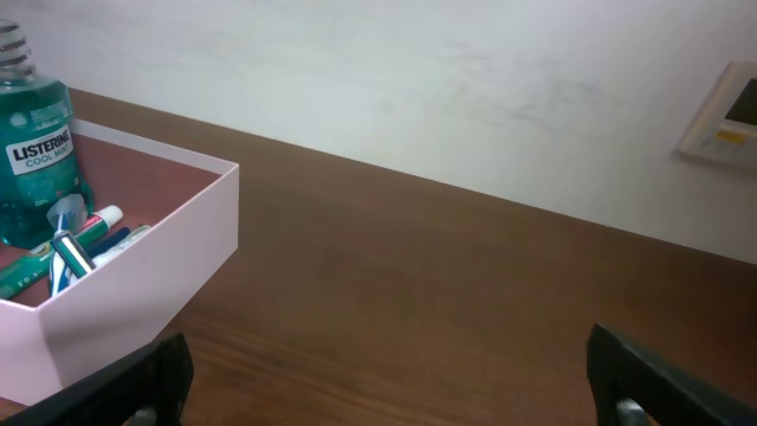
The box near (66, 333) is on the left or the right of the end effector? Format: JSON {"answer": "left"}
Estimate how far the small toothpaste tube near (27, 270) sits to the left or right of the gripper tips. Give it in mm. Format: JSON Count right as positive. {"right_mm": -267}
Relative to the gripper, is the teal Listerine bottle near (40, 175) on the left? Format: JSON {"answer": true}
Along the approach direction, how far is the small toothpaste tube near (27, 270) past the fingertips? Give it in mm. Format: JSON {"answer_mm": 172}
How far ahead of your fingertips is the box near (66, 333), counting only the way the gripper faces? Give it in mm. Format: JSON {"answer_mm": 80}
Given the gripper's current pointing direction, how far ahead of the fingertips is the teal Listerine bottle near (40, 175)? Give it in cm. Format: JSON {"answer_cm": 21.9}
